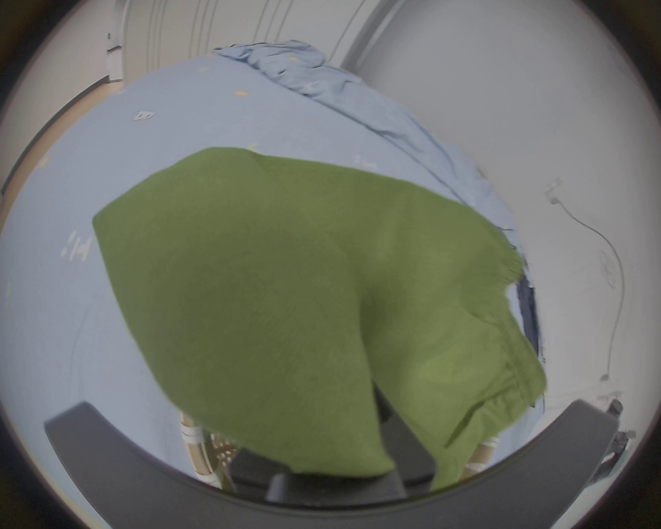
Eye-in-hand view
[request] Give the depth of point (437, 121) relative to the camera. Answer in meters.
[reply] 1.030 meters
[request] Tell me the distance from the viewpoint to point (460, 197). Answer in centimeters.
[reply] 49.3 centimeters
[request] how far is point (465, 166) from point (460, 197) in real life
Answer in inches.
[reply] 9.1 inches
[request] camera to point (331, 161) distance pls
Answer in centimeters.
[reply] 26.3 centimeters
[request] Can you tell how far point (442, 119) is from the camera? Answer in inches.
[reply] 39.4 inches
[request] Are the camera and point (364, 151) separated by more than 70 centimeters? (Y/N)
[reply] N
